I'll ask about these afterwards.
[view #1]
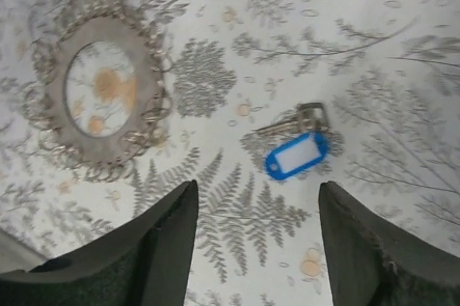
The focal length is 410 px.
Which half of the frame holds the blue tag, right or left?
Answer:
Right
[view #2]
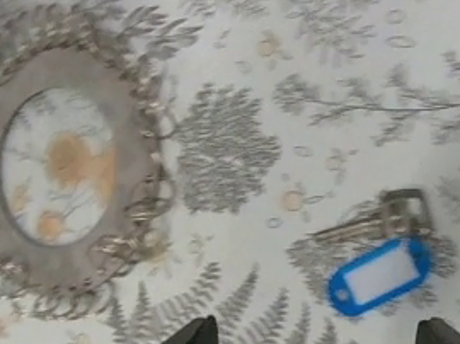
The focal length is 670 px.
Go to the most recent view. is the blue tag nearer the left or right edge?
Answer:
Right
